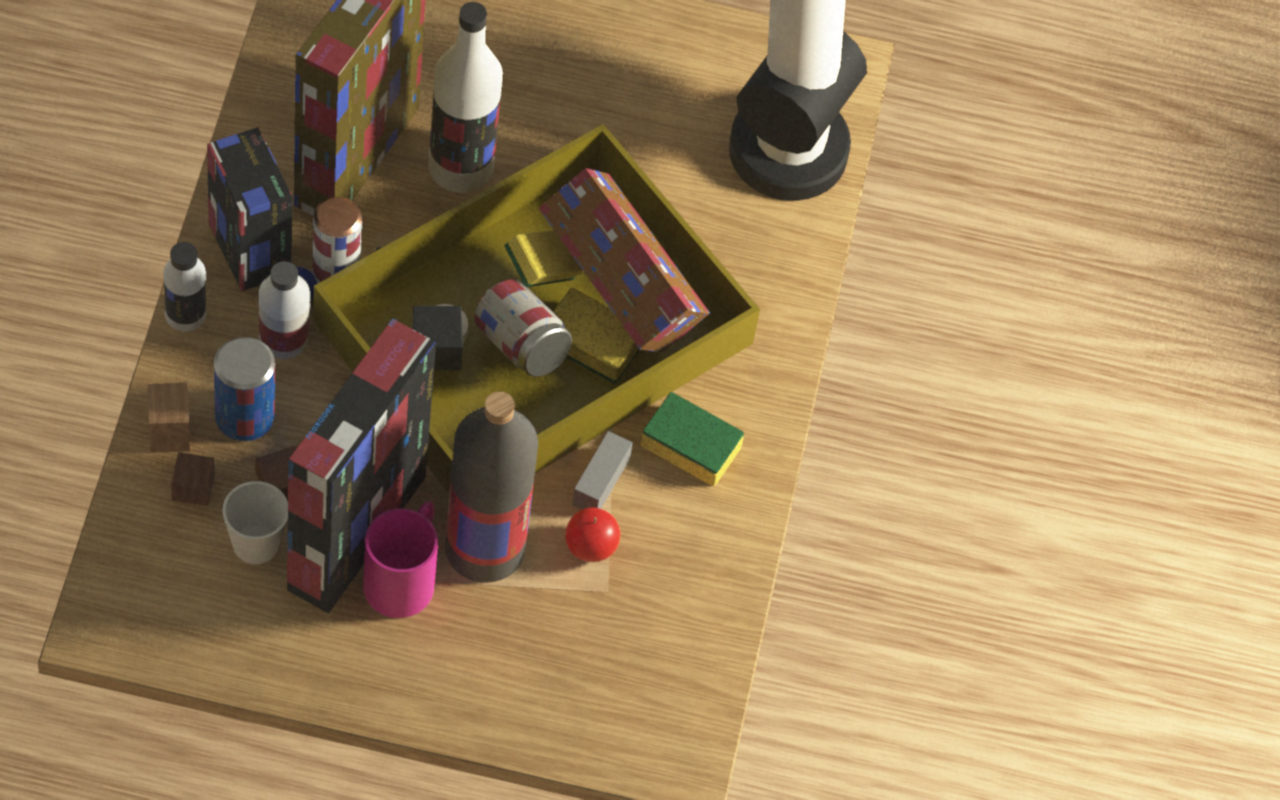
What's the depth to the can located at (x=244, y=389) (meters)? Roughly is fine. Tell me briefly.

The can located at (x=244, y=389) has a depth from the camera of 4.2m.

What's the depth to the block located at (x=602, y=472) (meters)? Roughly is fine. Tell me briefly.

The block located at (x=602, y=472) has a depth from the camera of 4.3m.

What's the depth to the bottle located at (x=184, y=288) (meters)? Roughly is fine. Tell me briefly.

The bottle located at (x=184, y=288) has a depth from the camera of 4.3m.

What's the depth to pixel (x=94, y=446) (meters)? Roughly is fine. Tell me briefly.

Pixel (x=94, y=446) has a depth from the camera of 5.4m.

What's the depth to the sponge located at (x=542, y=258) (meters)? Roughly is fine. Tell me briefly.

The sponge located at (x=542, y=258) has a depth from the camera of 4.4m.

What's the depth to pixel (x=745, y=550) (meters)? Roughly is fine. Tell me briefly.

Pixel (x=745, y=550) has a depth from the camera of 4.3m.

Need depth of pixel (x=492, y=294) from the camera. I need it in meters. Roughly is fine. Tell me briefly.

The estimated depth of pixel (x=492, y=294) from the camera is 4.4m.

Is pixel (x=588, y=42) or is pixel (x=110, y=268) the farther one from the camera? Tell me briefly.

Between pixel (x=110, y=268) and pixel (x=588, y=42), the one that lies farther from the camera is pixel (x=110, y=268).

